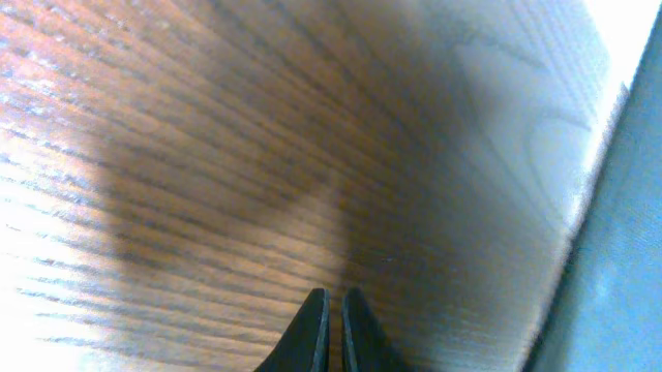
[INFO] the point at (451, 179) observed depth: 179 millimeters
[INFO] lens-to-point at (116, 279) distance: 98 millimeters
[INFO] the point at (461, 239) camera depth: 193 millimeters
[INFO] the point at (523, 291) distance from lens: 248 millimeters
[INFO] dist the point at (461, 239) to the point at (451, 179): 39 millimeters
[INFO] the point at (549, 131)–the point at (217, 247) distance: 232 millimeters
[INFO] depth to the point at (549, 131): 232 millimeters
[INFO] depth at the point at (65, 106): 86 millimeters
